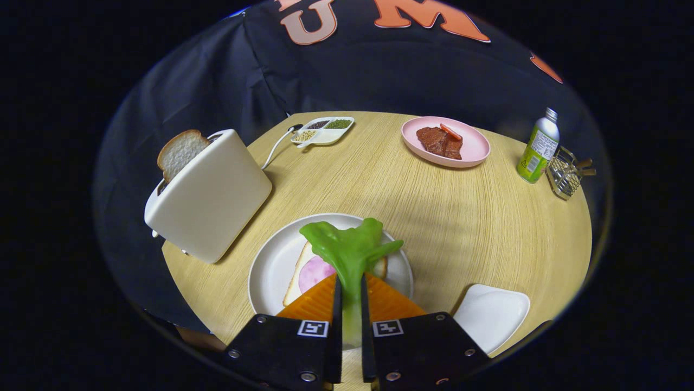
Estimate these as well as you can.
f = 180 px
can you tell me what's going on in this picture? a gripper is holding a leafy green piece over a plate with bread and a pink slice, on a wooden table with a toaster, other dishes and a spray can-like bottle around it.
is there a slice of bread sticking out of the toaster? yes, a slice of bread is poking out of the top of the toaster.
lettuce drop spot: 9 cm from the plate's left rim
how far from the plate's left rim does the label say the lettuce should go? the label says it should go 9 cm from the left rim.
Give the depth of the white toaster at <209, 195> relative to the camera. Report lengths in centimeters. Roughly is fine. Just the number. 20
closer one? the pink ham slice at <315, 271> / the round wooden table at <461, 217> pink ham slice
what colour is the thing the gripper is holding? bright green
